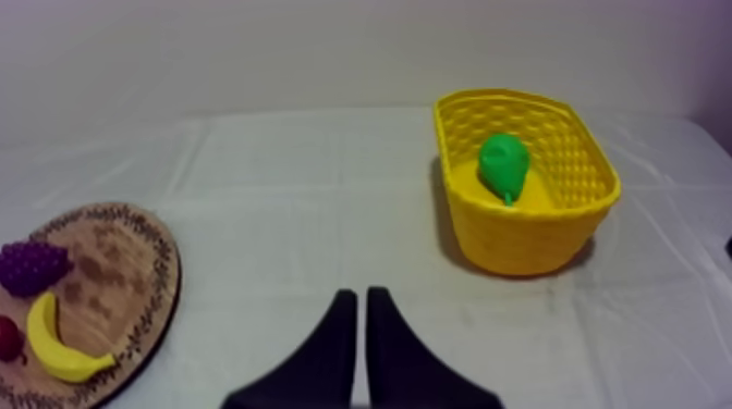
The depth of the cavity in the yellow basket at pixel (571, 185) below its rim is 9.8 centimetres.
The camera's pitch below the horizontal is 43 degrees.
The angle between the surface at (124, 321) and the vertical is 79 degrees.
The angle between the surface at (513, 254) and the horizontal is 82 degrees.
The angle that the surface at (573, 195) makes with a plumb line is 17 degrees.
